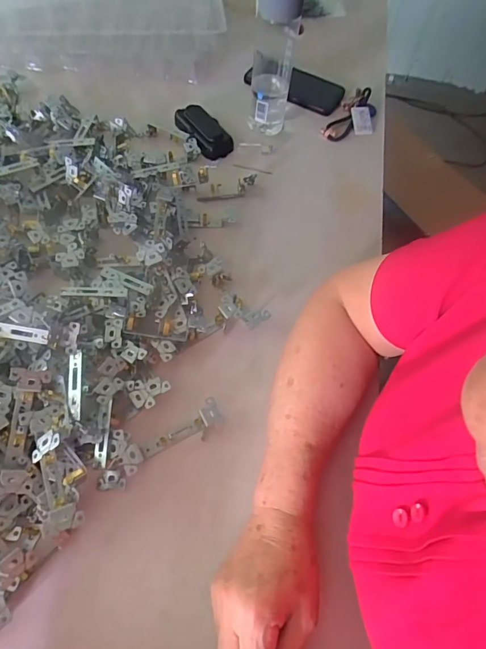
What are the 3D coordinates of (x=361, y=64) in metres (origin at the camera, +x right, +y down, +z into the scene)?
(0.263, -0.576, 0.896)

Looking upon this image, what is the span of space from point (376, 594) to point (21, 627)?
29.2 cm

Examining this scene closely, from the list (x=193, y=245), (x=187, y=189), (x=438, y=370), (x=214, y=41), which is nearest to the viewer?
(x=438, y=370)

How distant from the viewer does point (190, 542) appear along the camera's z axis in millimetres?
379

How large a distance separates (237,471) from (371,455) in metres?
0.151

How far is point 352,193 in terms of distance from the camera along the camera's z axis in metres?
0.605

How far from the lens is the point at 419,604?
0.243 m

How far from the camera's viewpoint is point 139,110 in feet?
2.384

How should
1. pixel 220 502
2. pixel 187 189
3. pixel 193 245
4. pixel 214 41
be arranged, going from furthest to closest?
1. pixel 214 41
2. pixel 187 189
3. pixel 193 245
4. pixel 220 502

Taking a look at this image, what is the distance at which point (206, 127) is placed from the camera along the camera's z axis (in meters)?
0.628

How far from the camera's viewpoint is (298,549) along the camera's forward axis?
330 mm

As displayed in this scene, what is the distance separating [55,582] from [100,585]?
1.54 inches

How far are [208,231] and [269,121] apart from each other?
236 mm

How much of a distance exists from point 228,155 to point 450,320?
44.8cm

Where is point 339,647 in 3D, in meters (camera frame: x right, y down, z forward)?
(0.084, 0.282, 0.354)

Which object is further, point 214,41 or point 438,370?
point 214,41

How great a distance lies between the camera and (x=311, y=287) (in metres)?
0.526

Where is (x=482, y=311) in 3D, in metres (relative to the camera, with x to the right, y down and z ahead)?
(0.168, -0.009, 0.282)

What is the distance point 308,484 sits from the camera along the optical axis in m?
0.357

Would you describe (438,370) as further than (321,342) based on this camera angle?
No

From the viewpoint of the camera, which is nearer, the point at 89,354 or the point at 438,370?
the point at 438,370

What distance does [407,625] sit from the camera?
24.7cm

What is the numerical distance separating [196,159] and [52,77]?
315mm
